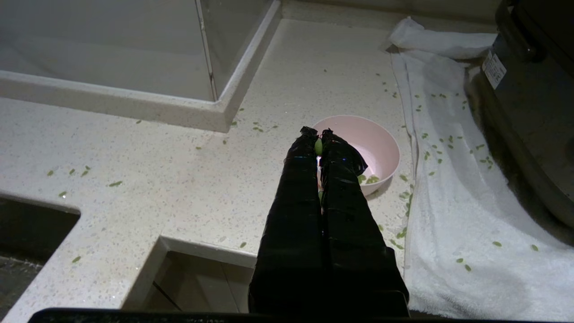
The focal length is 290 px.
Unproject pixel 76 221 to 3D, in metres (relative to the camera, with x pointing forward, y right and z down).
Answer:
(0.355, -0.261, 0.067)

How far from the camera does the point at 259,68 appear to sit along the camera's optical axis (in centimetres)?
54.3

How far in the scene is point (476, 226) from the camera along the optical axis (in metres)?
0.344

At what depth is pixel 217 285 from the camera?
41.2cm

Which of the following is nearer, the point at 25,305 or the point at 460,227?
the point at 25,305

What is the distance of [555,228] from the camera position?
345 mm

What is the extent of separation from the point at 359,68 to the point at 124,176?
440mm

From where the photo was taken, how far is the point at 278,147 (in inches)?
16.37

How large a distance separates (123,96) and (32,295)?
10.24 inches

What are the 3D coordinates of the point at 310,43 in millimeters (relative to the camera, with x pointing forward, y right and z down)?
(610, 44, -257)

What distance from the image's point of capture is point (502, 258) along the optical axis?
31.9cm

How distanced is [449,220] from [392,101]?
23.3cm

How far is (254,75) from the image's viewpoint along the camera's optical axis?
0.522 metres

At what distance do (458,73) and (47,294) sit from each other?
685 mm

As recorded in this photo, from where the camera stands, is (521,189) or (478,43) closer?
(521,189)

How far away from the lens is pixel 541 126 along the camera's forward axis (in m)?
0.335

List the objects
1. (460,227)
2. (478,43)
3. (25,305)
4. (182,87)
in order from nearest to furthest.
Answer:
(25,305) < (460,227) < (182,87) < (478,43)

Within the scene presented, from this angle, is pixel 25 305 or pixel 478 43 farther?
pixel 478 43

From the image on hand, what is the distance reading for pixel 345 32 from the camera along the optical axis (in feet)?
2.122

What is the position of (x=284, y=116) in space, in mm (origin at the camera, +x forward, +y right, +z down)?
(459, -8, -78)

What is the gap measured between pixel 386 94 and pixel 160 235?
41.6 centimetres

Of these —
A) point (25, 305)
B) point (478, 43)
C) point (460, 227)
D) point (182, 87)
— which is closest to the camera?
point (25, 305)

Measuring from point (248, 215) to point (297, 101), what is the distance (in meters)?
0.225
